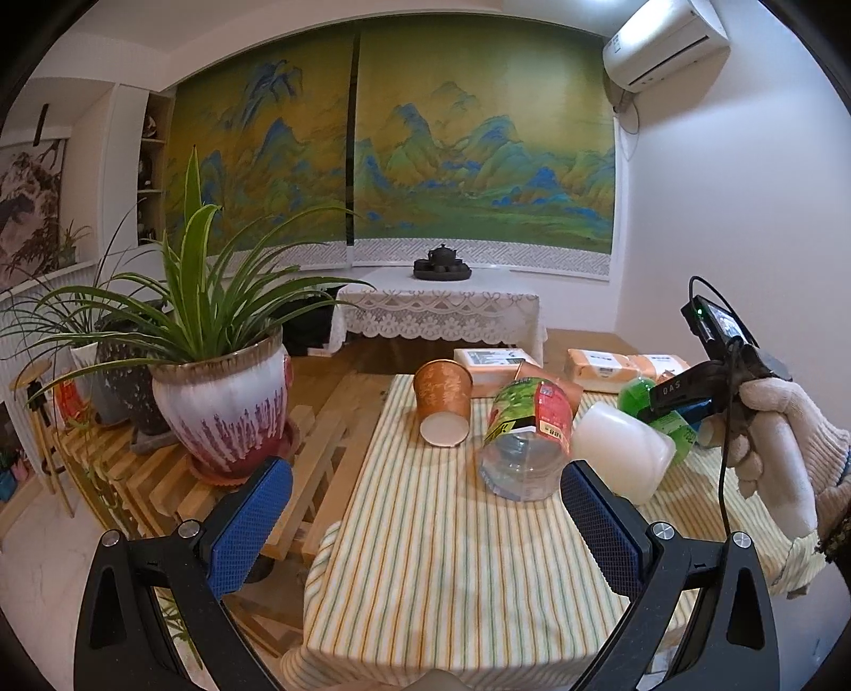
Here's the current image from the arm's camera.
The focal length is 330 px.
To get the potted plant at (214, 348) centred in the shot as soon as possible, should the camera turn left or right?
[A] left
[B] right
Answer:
[A] left
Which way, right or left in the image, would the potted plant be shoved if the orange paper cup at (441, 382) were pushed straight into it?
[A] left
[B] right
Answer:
[A] left
